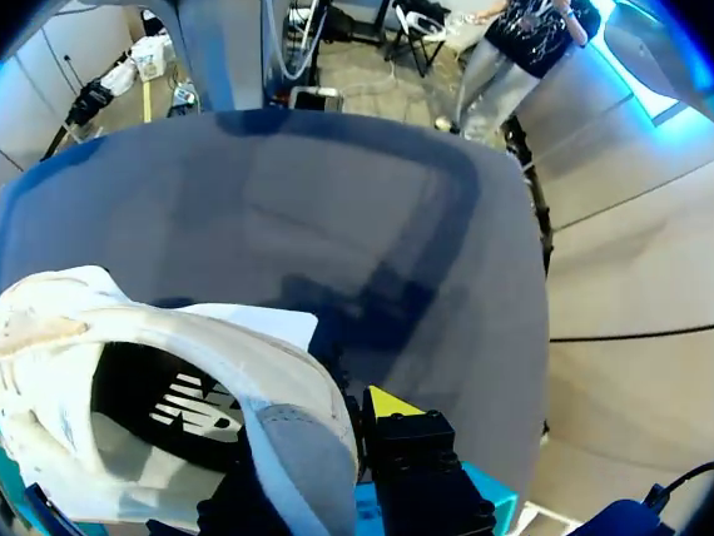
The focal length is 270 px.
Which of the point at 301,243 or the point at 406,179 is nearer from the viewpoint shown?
the point at 301,243

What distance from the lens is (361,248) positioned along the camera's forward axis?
0.389m

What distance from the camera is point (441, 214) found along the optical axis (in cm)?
43.9

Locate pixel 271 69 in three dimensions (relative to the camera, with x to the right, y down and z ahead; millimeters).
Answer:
(-264, -644, 641)

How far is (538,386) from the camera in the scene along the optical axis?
1.366 feet

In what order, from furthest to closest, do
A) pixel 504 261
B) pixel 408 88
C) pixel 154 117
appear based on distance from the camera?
pixel 408 88, pixel 154 117, pixel 504 261

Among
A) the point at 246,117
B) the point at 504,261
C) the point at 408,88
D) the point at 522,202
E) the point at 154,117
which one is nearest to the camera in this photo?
the point at 246,117

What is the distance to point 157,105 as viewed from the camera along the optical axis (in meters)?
1.157

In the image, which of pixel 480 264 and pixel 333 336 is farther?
pixel 480 264

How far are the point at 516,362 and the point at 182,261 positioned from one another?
594mm

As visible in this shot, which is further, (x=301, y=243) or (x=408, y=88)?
(x=408, y=88)

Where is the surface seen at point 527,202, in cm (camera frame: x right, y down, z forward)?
(40.2, -16.1, 51.7)

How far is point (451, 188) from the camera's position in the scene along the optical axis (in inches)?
18.10

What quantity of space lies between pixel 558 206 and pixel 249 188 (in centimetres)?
190.4

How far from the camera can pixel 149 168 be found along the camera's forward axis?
1.113ft

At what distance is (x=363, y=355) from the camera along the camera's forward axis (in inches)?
13.93

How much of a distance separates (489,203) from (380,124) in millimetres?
264

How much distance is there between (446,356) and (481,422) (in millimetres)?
154

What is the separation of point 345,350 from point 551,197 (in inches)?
75.20

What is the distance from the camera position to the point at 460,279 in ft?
1.371

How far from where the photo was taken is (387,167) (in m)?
0.436

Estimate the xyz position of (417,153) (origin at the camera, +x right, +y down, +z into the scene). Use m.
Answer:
(0.116, -0.218, 0.462)

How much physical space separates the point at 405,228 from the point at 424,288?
0.325ft
